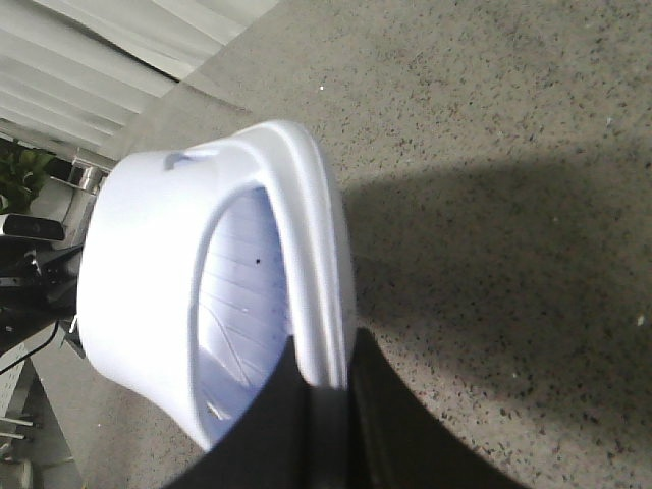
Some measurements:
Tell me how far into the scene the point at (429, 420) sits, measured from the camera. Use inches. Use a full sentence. The range from the camera to the point at (429, 420) is 3.0 in.
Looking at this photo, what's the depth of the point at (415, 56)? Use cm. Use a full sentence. The distance from the camera to the point at (415, 56) is 35.3 cm.
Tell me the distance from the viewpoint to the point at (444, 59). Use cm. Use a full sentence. The point at (444, 59) has a depth from the camera of 32.5 cm.
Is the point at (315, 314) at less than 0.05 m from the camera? Nope
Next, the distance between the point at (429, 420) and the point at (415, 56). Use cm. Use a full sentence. From the point at (429, 420) to the point at (415, 56) it is 31.9 cm.
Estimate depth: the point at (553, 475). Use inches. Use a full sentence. Measured from the camera, the point at (553, 475) is 7.4 in away.
